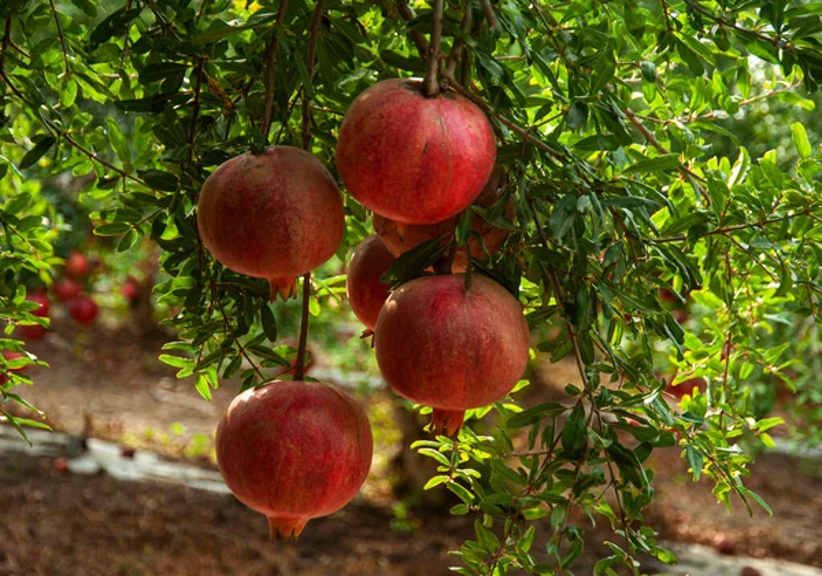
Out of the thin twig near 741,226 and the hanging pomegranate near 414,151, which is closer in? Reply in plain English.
That would be the hanging pomegranate.
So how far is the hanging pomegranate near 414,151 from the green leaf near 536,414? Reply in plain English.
~243mm
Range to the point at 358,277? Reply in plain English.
About 1028mm from the camera.
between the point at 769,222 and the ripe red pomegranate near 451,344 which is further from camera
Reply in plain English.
The more distant is the point at 769,222.
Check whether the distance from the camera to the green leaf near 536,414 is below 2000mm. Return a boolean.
True
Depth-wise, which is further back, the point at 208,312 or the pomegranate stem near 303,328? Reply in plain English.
The point at 208,312 is more distant.
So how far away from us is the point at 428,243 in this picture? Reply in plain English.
Somewhere near 939mm.
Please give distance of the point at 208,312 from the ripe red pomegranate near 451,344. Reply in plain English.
Best guess: 359mm.
